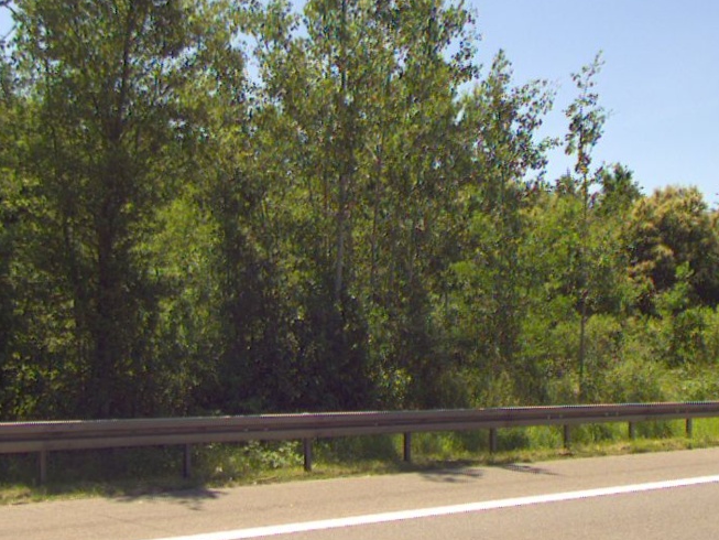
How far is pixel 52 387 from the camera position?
16.4 m

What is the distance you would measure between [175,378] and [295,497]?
21.6 ft

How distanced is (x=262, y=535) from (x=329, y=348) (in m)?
10.2

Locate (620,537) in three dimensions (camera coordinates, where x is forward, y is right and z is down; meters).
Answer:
(9.42, 2.22, 2.20)

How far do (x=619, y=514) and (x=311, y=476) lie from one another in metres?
4.15

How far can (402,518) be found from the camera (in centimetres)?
1021

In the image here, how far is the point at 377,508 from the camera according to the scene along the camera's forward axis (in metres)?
10.9

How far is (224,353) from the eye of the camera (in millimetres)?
18666

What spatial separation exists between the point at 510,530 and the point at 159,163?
10.3m

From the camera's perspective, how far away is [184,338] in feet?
56.9

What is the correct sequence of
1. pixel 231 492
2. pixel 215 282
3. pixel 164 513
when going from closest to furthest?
pixel 164 513 → pixel 231 492 → pixel 215 282

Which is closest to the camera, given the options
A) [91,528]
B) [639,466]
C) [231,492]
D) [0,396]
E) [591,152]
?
[91,528]

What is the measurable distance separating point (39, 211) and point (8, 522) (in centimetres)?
693

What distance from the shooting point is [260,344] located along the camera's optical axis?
19.3m

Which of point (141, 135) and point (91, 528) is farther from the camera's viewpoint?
point (141, 135)

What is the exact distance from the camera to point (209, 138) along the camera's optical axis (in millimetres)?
16836

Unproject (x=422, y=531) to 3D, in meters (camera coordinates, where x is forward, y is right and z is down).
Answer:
(9.52, 0.54, 2.21)

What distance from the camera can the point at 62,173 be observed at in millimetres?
15325

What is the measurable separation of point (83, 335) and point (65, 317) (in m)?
0.37

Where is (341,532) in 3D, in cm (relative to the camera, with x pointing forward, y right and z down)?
(930, -16, 218)

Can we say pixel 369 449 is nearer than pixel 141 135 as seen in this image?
No

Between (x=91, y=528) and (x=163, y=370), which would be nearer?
(x=91, y=528)

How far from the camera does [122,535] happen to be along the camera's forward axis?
8.97 meters
